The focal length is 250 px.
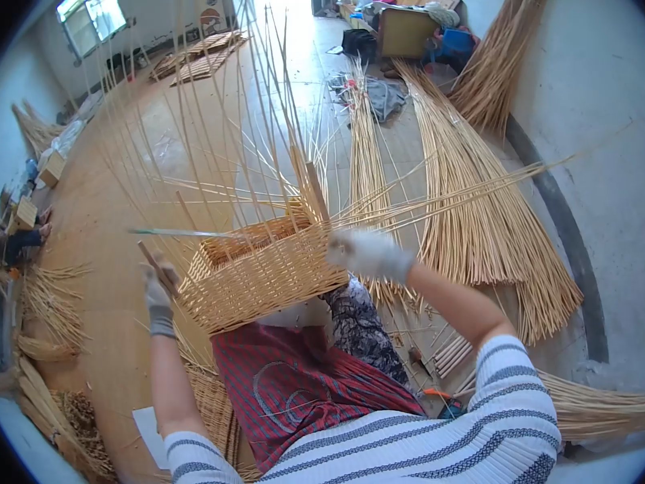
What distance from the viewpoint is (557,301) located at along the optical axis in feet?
2.501

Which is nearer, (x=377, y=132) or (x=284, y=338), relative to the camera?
(x=284, y=338)

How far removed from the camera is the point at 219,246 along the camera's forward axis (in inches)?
34.71

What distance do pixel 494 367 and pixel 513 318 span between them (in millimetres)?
855

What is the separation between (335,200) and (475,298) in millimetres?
844

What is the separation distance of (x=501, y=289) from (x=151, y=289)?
119.4cm

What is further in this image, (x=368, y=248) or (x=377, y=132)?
(x=377, y=132)

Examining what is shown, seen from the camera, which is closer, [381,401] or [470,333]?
[470,333]

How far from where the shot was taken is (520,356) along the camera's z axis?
235 millimetres

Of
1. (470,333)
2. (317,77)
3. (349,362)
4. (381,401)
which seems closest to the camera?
(470,333)

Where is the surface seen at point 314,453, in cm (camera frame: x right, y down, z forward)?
(-1.5, 27.0, 23.1)

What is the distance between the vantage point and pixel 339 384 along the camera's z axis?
502 millimetres

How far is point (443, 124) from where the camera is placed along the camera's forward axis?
119.4 cm

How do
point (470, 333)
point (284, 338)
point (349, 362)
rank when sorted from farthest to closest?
point (284, 338), point (349, 362), point (470, 333)

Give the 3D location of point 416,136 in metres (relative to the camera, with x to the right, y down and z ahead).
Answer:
(0.556, -0.631, 1.309)

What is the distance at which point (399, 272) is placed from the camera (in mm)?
375

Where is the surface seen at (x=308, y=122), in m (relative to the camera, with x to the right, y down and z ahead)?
(-0.089, -0.711, 1.356)

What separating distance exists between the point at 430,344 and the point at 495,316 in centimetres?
62.4

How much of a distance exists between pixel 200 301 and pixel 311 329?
1.629 ft

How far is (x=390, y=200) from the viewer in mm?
1110

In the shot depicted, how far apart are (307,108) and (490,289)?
143.7cm

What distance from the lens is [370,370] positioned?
0.508m

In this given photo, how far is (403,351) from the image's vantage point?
0.851 metres
